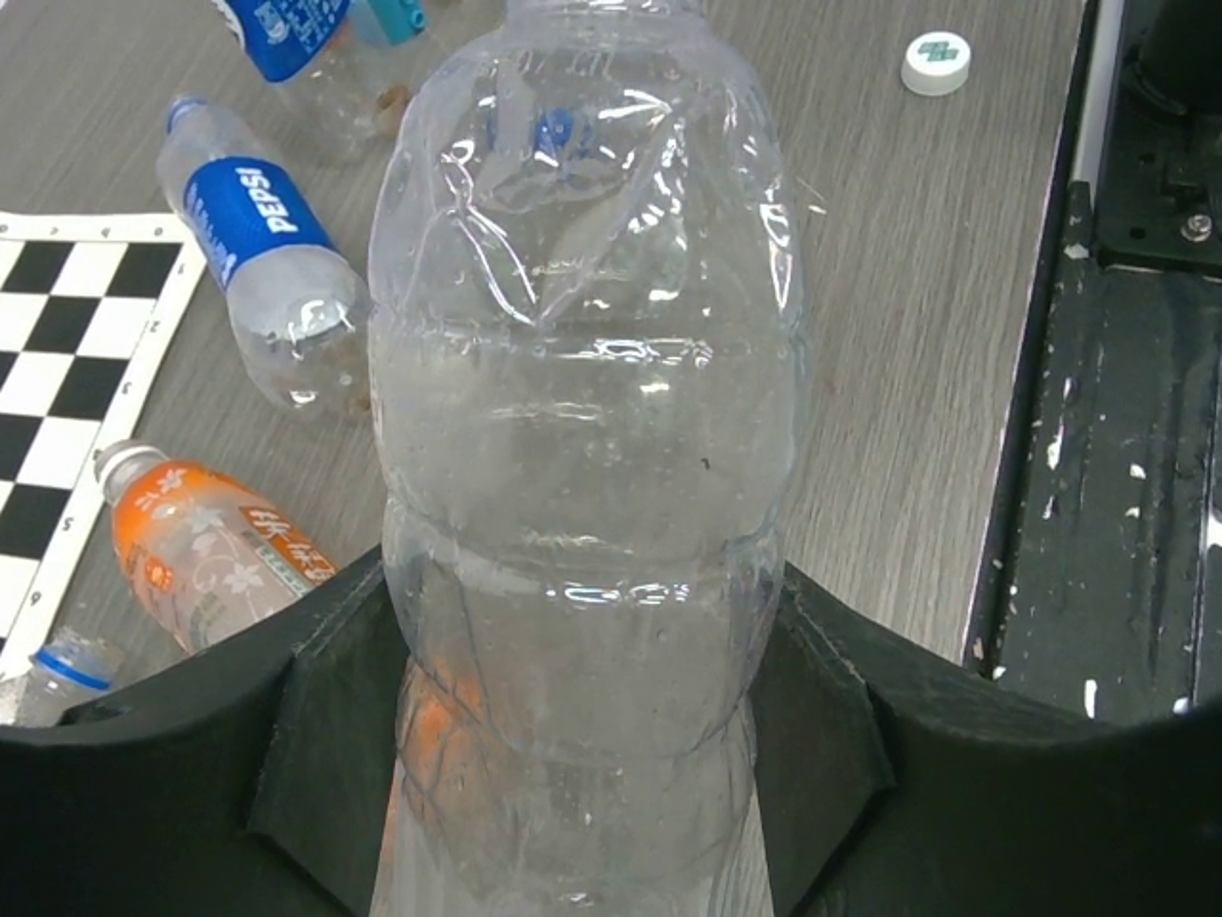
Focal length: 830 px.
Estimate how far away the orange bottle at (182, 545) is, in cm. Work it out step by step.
Actual size: about 5.6 cm
Opposite edges: (133, 593), (244, 487)
Size in pixels = sqrt((244 - 133)^2 + (593 - 487)^2) = 153 px
Depth = focal length * actual size / size in pixels = 830 * 5.6 / 153 = 30.4 cm
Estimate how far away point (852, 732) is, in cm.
8.4
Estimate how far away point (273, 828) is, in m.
0.08
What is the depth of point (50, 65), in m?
0.55
